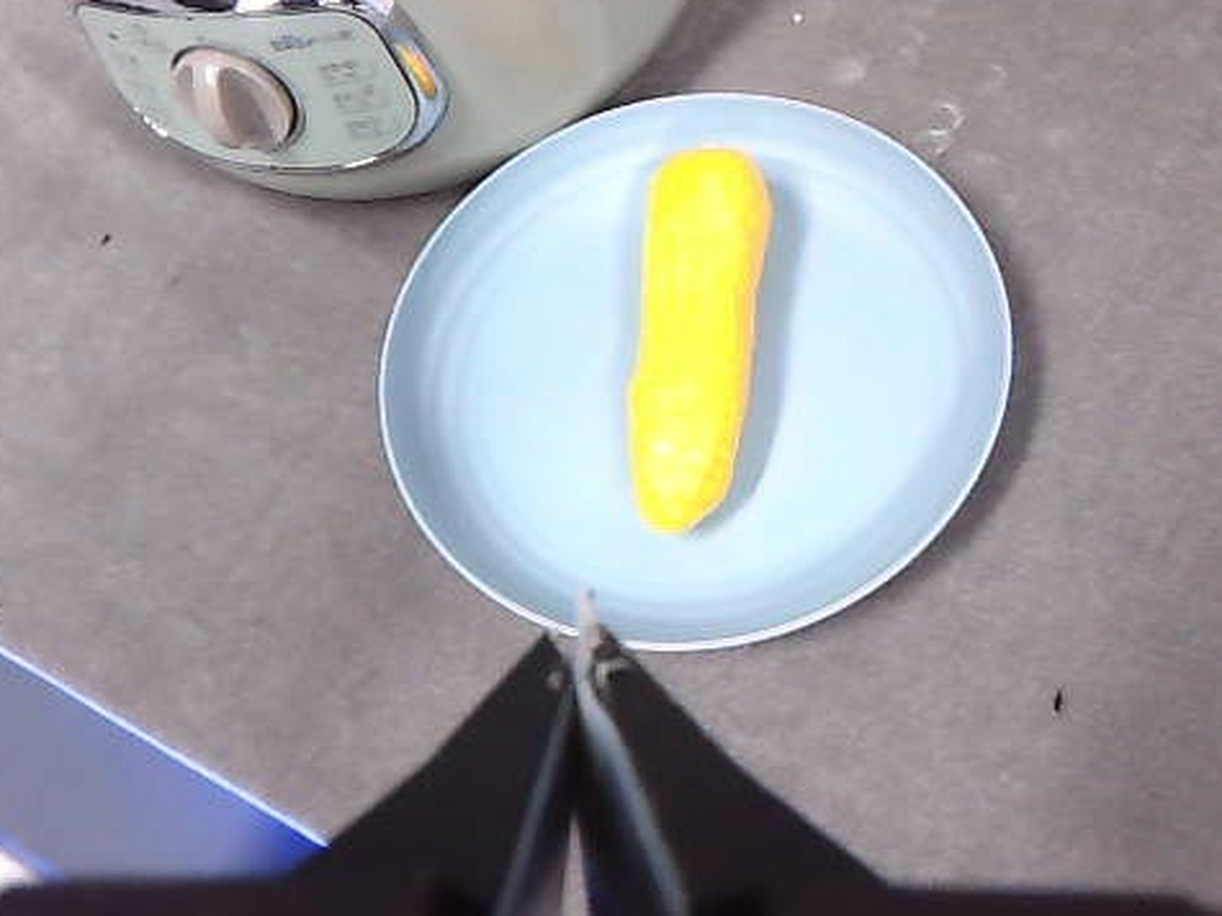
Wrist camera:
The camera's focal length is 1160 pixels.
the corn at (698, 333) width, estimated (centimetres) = 3.5
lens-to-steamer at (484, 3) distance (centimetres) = 36.1
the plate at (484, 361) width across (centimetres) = 20.2
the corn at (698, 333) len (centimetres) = 12.9
